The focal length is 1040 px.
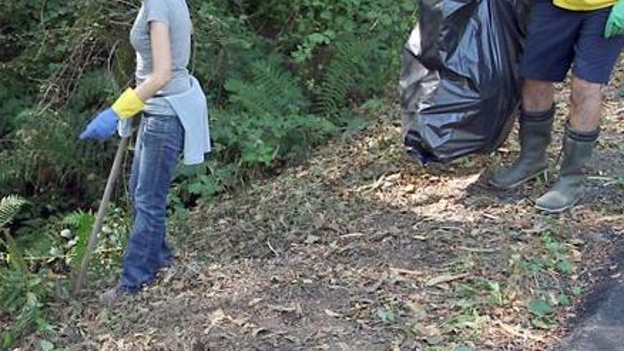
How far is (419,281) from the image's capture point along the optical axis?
470cm

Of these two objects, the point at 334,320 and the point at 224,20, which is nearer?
the point at 334,320

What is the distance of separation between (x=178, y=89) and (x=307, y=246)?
3.68ft

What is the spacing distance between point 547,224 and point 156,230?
6.25ft

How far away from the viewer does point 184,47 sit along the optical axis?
4790 mm

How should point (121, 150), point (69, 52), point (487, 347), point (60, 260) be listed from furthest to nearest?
point (69, 52) > point (60, 260) > point (121, 150) > point (487, 347)

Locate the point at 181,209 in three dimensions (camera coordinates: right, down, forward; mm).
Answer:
(-845, 218, 6683)

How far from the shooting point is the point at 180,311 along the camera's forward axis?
4809mm

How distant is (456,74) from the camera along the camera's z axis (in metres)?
5.38

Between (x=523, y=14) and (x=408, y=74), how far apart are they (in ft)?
2.21

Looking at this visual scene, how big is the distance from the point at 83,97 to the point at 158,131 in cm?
300

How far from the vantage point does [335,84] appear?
7.87 m

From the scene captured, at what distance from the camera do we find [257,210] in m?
6.14

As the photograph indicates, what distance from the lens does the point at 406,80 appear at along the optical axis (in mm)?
5653

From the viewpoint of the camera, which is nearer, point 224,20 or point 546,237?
point 546,237

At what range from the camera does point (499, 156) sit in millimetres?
5968

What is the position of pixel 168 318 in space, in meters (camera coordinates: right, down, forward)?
(-0.66, 0.66, 4.77)

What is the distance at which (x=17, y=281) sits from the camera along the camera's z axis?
18.0ft

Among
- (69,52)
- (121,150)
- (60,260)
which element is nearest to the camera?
(121,150)

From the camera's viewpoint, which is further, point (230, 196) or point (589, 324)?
point (230, 196)

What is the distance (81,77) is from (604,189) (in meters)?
3.97

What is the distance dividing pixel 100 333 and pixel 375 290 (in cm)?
129

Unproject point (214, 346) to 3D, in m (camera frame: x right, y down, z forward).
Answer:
(-0.41, 0.71, 4.33)
